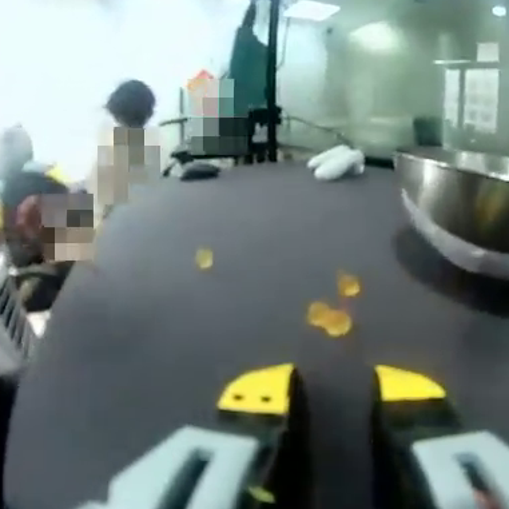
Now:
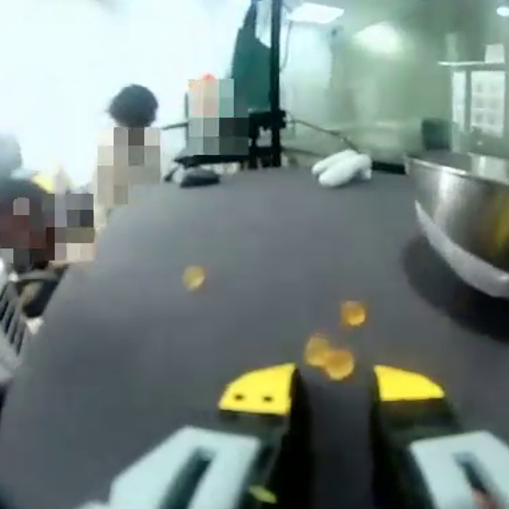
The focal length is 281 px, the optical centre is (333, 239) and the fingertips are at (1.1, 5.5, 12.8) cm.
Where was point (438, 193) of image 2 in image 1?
[423, 182]
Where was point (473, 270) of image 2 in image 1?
[453, 248]
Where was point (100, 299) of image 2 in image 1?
[110, 286]
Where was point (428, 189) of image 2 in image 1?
[413, 179]
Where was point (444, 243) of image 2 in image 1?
[426, 225]
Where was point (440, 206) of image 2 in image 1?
[424, 193]
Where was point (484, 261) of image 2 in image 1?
[463, 239]
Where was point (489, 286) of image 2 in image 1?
[467, 261]
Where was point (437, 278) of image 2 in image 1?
[423, 257]
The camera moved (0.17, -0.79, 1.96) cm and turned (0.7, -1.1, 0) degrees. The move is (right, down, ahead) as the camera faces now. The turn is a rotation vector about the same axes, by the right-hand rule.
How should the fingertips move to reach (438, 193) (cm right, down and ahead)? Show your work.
Match in image 1: (423, 182)
Lens distortion: small
Corrected for the turn = (423, 182) rotated by (-0.7, 1.1, 0) degrees = (429, 185)
Disparity in x = 429 - 438 = -9 px, too small to triangulate
Depth by eye: about 14.2 cm
Right of the camera: about 5.7 cm
Down from the camera: about -2.5 cm
Offset = (right, down, depth) - fingertips = (5.7, -2.5, 14.2) - (1.1, 5.5, 12.8) = (4.6, -8.0, 1.4) cm
Between the fingers? no
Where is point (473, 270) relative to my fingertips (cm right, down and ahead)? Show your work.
Match in image 1: (453, 248)
Lens distortion: too large to triangulate
Depth by eye: about 14.8 cm
Right of the camera: about 8.1 cm
Down from the camera: about 1.8 cm
Offset = (right, down, depth) - fingertips = (8.1, 1.8, 14.8) - (1.1, 5.5, 12.8) = (7.0, -3.7, 2.0) cm
Between the fingers? no
